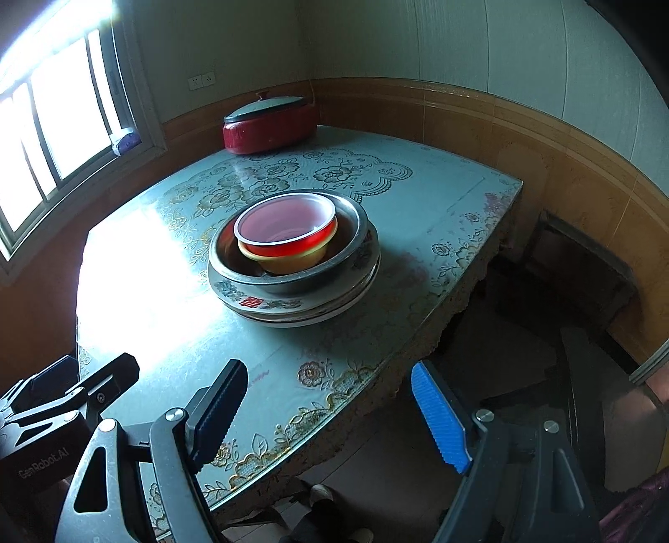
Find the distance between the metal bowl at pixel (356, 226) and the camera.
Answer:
about 10.7 inches
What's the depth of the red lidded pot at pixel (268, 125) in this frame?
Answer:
about 25.4 inches
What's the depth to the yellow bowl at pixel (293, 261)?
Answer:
about 10.1 inches
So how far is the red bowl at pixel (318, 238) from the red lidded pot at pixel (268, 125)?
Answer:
about 24.1 inches
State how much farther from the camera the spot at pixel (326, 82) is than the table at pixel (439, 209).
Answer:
about 36.7 inches
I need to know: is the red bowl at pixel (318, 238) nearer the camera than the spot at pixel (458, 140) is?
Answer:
yes
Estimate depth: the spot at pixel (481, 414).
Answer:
about 2.8 inches
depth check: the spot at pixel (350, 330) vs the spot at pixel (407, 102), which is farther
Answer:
the spot at pixel (407, 102)
